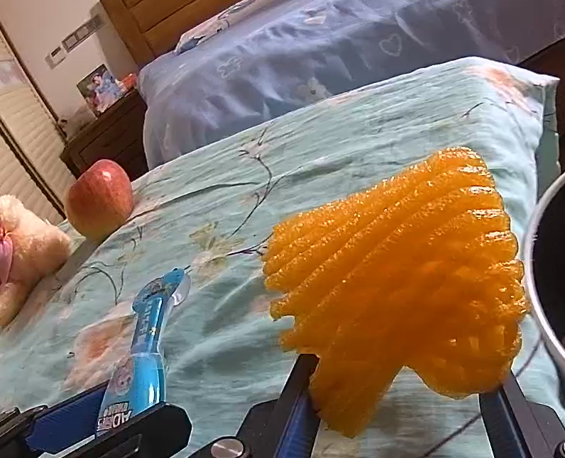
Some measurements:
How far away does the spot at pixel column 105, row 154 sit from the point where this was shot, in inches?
87.0 in.
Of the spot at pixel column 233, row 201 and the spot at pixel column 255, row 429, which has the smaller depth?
The spot at pixel column 255, row 429.
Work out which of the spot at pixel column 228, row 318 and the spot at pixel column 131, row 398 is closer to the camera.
The spot at pixel column 131, row 398.
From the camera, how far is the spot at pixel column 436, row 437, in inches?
5.0 in.
